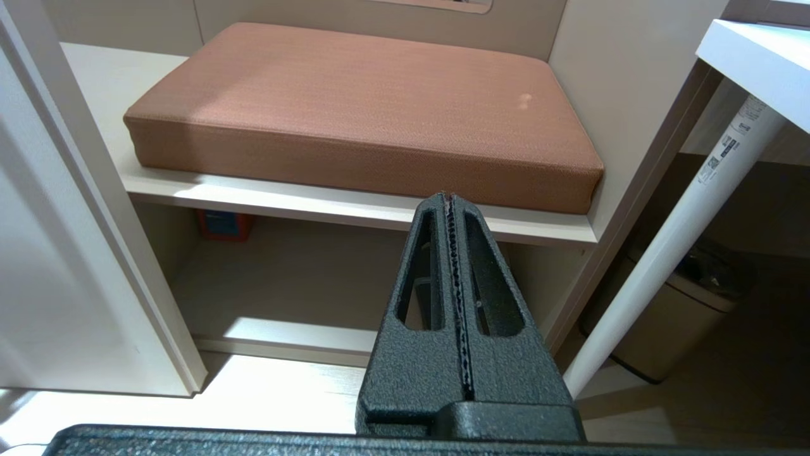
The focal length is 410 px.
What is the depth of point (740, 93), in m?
0.425
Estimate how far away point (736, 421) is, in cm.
85.4
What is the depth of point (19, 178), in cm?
44.7
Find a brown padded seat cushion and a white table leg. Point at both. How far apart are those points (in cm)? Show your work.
Brown padded seat cushion: at (296, 105), depth ≈ 60.0 cm
White table leg: at (755, 125), depth ≈ 38.1 cm
Difference in the image plane ≈ 50.0 cm
Depth difference = 60.0 - 38.1 = 21.9 cm
Straight-line distance = √(difference in the image plane² + depth difference²) = √(50.0² + 21.9²) = 54.6 cm
